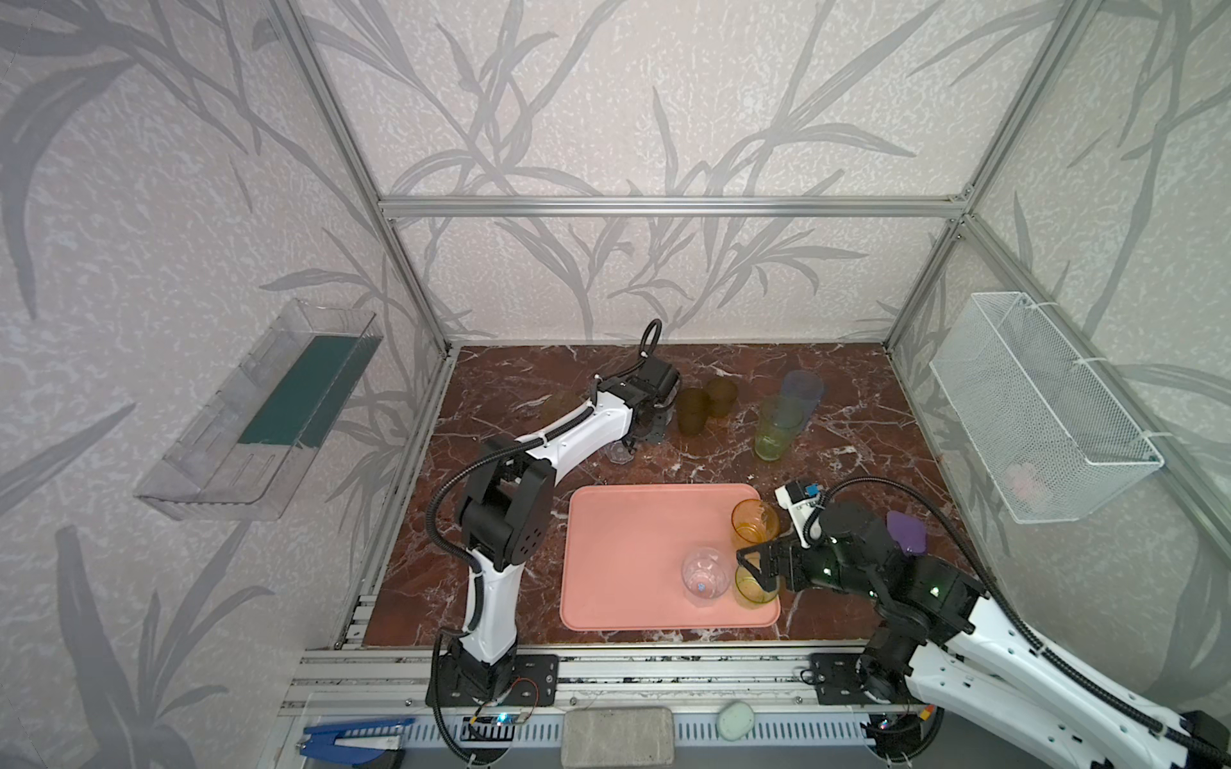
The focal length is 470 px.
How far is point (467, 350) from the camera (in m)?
1.236
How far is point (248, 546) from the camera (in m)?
0.682
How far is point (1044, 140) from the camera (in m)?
0.810
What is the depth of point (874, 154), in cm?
91.6
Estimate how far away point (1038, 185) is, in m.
0.826
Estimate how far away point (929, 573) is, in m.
0.536
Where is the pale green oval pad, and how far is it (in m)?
(736, 720), 0.698 m
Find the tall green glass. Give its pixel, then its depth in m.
(778, 421), 0.940 m
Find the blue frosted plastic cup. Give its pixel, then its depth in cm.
(801, 392), 100.7 cm
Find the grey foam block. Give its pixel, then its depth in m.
(592, 737), 0.679 m
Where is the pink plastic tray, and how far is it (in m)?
(621, 570), 0.856 m
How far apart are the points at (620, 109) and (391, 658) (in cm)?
102.4
